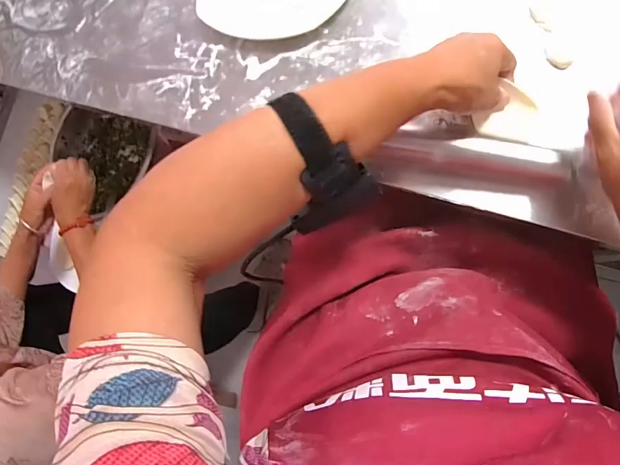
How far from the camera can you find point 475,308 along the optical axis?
34.9 cm

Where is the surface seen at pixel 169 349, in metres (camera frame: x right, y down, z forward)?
(-0.070, 0.056, 0.194)

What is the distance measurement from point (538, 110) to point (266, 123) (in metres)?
0.261

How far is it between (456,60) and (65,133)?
2.564 feet

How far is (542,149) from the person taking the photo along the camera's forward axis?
1.115ft

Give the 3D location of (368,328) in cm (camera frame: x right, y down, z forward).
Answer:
(4.9, 8.4, 36.4)

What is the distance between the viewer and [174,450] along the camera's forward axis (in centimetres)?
16.0

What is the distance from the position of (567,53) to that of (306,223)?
0.310m

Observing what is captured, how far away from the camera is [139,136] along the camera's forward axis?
0.760 meters

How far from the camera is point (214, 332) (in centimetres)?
139.9

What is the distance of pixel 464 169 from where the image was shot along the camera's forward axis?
33.1 centimetres

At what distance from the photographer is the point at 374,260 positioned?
426 millimetres

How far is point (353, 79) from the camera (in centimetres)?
25.4

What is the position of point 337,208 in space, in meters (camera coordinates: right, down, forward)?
(0.020, -0.018, 0.321)

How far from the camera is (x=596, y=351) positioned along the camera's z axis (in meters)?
0.352
